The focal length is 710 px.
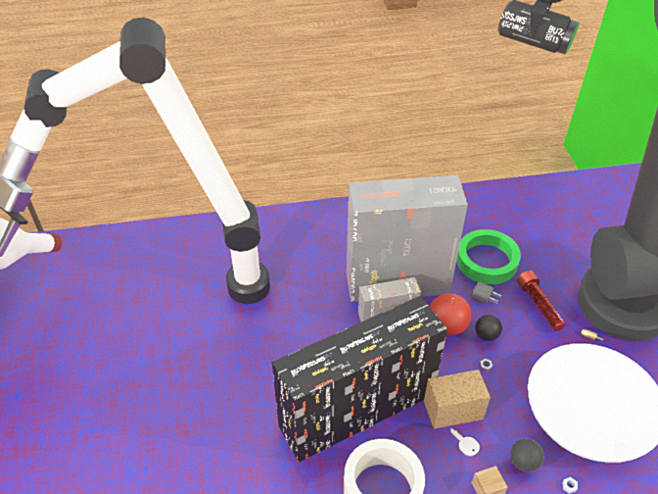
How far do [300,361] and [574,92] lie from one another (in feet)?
7.202

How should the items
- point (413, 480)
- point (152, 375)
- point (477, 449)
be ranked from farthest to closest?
point (152, 375)
point (477, 449)
point (413, 480)

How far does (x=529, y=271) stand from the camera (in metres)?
1.156

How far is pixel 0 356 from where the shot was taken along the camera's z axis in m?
1.080

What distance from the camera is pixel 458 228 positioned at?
1.049m

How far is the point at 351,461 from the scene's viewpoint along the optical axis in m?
0.919

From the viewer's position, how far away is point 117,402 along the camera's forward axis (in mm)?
1028

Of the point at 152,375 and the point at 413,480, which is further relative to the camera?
the point at 152,375

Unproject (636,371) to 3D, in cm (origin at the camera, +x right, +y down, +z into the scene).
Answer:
(43.1, 17.5, 102.3)

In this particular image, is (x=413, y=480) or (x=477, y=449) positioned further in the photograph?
(x=477, y=449)

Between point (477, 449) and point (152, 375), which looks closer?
point (477, 449)

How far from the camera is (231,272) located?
45.21 inches

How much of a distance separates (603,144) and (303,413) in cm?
170.2

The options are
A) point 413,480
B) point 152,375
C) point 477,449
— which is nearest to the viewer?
point 413,480

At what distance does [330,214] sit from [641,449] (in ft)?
2.026

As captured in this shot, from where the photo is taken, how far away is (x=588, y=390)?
104.2 centimetres

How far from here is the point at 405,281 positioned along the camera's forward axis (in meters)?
1.094

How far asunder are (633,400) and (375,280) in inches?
15.76

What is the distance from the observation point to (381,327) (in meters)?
0.918

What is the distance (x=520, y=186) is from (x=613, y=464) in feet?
1.779

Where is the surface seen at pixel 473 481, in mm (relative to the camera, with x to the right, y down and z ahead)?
(189, 307, 943)

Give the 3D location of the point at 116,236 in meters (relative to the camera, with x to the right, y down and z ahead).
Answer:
(-0.378, -0.018, 1.250)

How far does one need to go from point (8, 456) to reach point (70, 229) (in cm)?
43.5
